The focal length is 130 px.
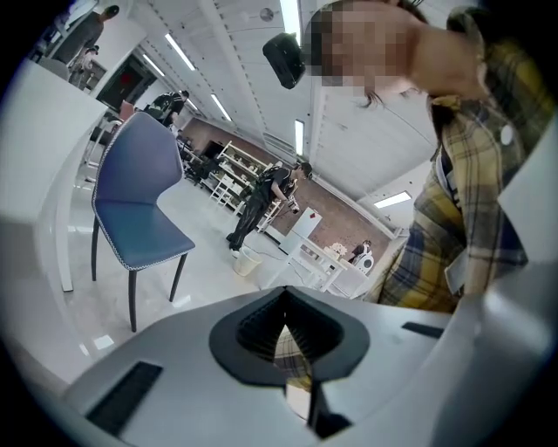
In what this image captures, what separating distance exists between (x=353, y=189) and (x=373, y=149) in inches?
75.20

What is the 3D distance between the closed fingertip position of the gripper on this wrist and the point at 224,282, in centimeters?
125.1

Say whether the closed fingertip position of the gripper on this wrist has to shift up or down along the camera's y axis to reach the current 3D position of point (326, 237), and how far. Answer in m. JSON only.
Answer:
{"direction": "down", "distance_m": 0.437}

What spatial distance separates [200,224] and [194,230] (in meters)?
0.240

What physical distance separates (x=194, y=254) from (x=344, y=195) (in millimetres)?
4157

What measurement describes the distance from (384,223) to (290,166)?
3657 millimetres

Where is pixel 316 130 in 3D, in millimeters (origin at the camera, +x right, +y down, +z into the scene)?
(770, -1995, 2507)

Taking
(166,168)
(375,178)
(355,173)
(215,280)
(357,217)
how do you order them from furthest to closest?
1. (357,217)
2. (355,173)
3. (375,178)
4. (215,280)
5. (166,168)

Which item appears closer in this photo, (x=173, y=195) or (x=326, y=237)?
(x=173, y=195)

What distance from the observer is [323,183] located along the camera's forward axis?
12.953 ft

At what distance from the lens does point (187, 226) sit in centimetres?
152.6

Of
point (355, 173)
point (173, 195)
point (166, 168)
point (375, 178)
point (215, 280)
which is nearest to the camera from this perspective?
point (166, 168)

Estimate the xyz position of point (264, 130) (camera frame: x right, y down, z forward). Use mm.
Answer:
(-504, -2783, 3552)

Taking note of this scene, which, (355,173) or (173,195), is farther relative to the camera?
(355,173)

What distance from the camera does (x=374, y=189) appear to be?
3.117 meters

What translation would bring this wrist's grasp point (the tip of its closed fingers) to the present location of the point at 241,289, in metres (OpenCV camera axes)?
(-0.392, 0.620, 1.068)

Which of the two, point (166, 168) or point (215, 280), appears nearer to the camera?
point (166, 168)

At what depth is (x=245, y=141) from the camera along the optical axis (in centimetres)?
406.5

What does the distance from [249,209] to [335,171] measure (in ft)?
10.310

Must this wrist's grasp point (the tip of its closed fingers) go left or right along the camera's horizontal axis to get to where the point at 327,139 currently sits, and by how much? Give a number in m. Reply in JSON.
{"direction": "right", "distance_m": 1.045}

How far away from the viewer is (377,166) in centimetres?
232.7

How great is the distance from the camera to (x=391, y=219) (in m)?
3.622

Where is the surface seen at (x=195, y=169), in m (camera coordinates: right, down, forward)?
(-2.722, -1.639, 3.610)

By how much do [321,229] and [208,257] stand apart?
10.837ft

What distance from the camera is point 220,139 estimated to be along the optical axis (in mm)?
4009

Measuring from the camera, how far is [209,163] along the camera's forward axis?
365.6 centimetres

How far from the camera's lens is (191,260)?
1.070 metres
